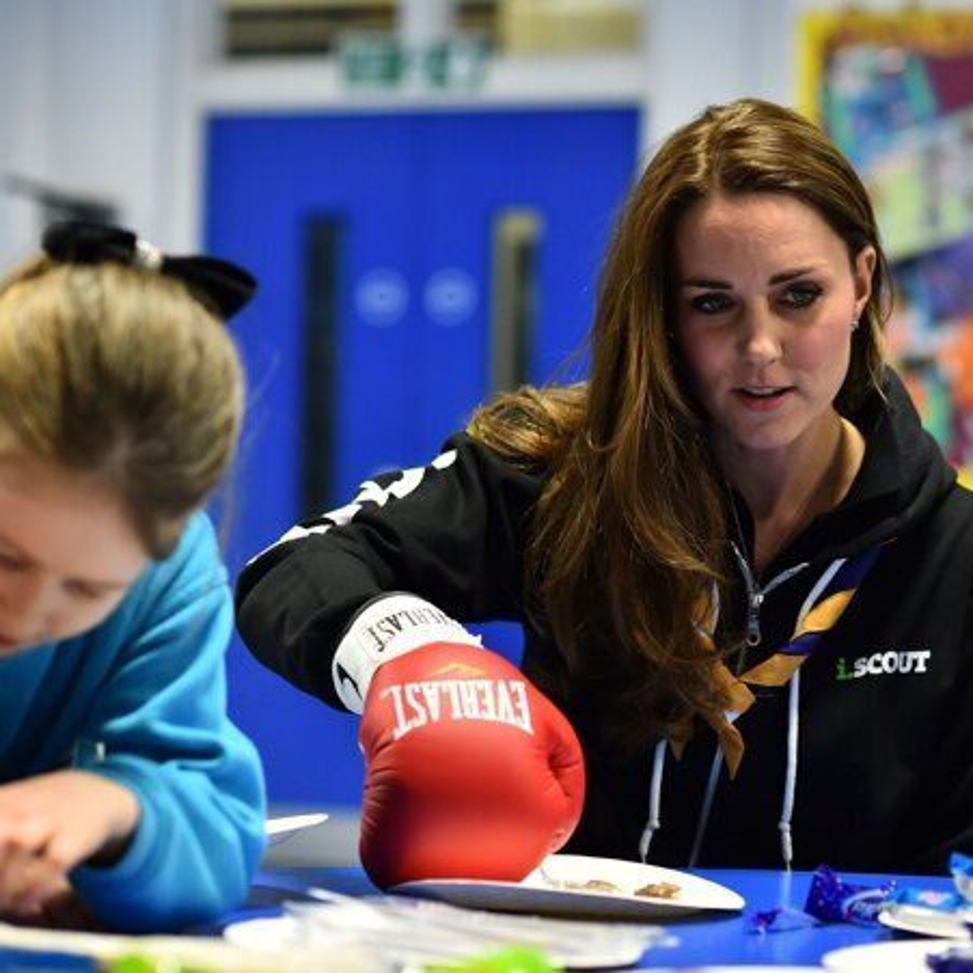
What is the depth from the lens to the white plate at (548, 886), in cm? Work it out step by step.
Edge pixels: (405, 883), (741, 912)
Real size parallel to the image plane: about 17.6 cm
Apparent size = sqrt((741 - 405)^2 + (912 - 883)^2) = 337 px
Focal length: about 3930 px
Distance from the camera = focal length * real size / apparent size = 3930 * 17.6 / 337 = 205.2 cm
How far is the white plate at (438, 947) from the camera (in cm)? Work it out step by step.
Edge pixels: (224, 931), (637, 960)
Real size parallel to the image plane: about 20.5 cm
Apparent size = sqrt((637 - 224)^2 + (960 - 931)^2) = 414 px
Distance from the camera = focal length * real size / apparent size = 3930 * 20.5 / 414 = 194.6 cm
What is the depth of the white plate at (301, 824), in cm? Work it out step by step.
Edge pixels: (265, 831), (330, 815)
Real size parallel to the image plane: about 3.8 cm
Apparent size = sqrt((330 - 265)^2 + (831 - 815)^2) = 67 px
Distance from the camera = focal length * real size / apparent size = 3930 * 3.8 / 67 = 222.9 cm
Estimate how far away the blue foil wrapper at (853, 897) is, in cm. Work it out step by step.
Edge pixels: (811, 876), (893, 895)
Real size parallel to the image plane: about 4.6 cm
Apparent size = sqrt((893 - 811)^2 + (895 - 876)^2) = 84 px
Distance from the camera = focal length * real size / apparent size = 3930 * 4.6 / 84 = 215.2 cm
